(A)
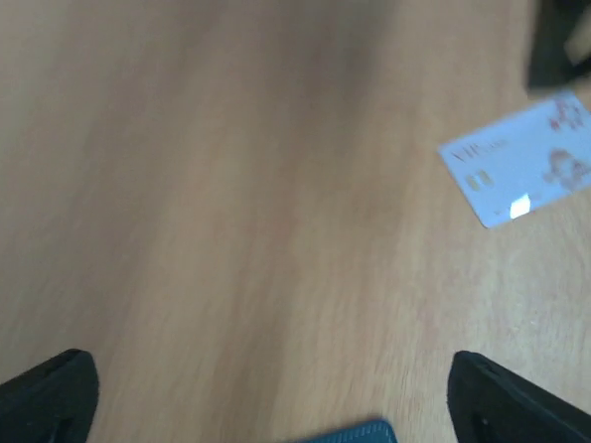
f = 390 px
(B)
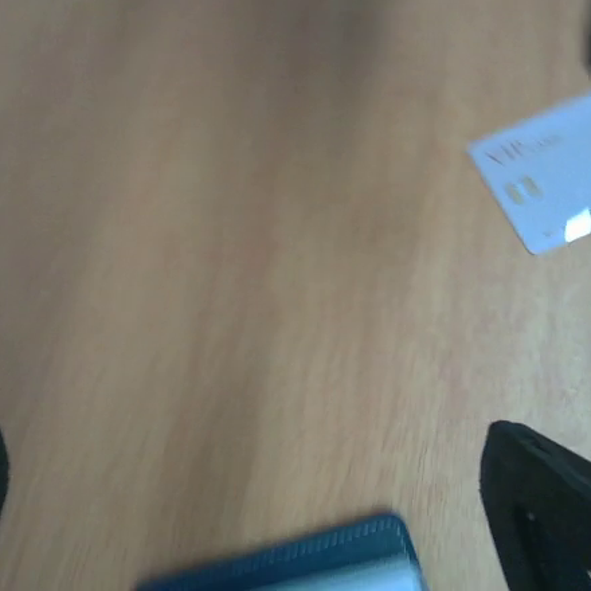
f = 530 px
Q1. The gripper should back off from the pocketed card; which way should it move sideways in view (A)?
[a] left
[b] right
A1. a

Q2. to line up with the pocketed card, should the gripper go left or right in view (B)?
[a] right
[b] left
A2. a

